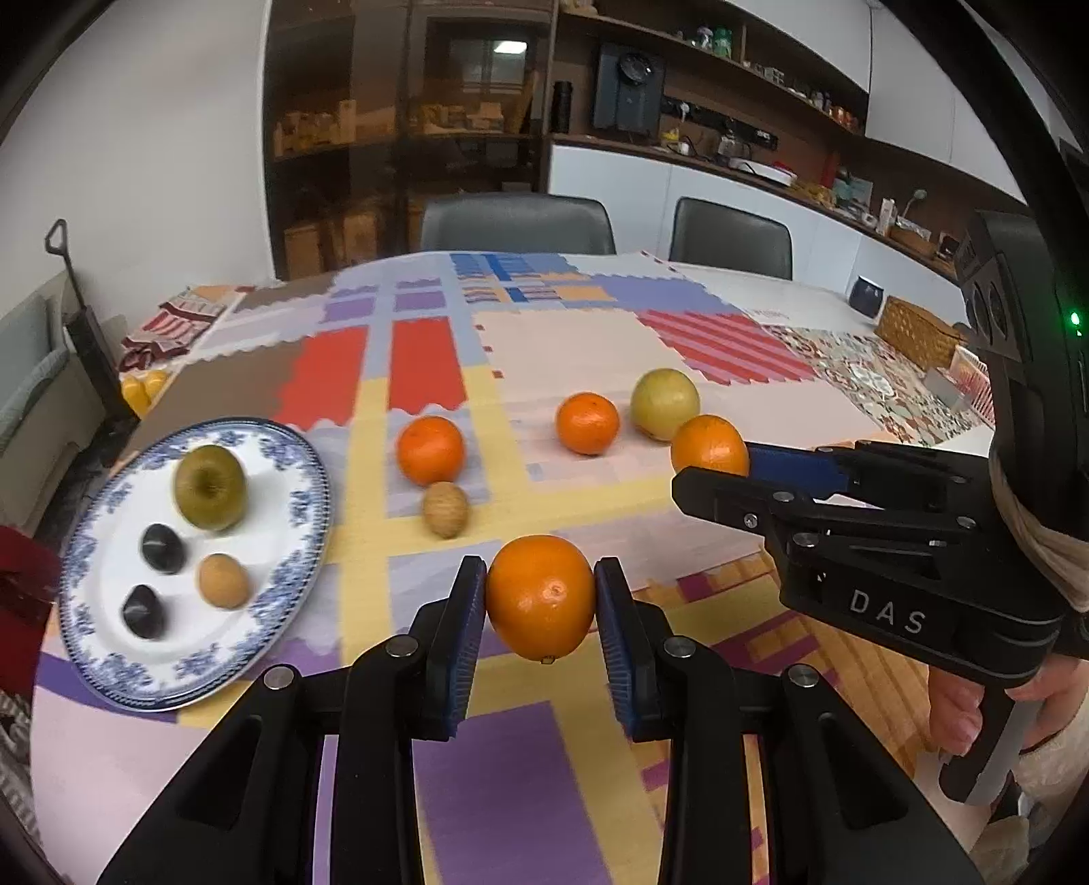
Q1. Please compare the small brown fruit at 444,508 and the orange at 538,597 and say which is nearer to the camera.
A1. The orange.

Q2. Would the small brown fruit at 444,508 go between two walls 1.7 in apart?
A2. Yes.

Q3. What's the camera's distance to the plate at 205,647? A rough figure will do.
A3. 13 cm.

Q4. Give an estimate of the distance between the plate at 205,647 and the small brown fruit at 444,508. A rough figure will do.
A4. 14 cm.

